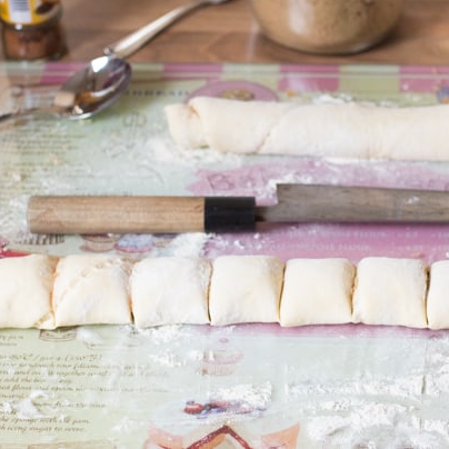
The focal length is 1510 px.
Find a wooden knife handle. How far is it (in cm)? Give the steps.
Location: (137, 213)
Edge pixels: (28, 213), (255, 213)
Span in the image = 255 − 28 = 227 px
Physical span ≈ 12.4 cm
Distance from the camera = focal length × physical span / span in the image = 1510 × 12.4 / 227 = 82.5 cm
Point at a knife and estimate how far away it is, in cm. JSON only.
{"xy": [281, 210], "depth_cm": 83.2}
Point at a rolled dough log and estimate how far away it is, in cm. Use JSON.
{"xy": [351, 129], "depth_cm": 87.0}
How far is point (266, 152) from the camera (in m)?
0.879
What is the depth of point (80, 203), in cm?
82.9
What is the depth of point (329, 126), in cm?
87.1
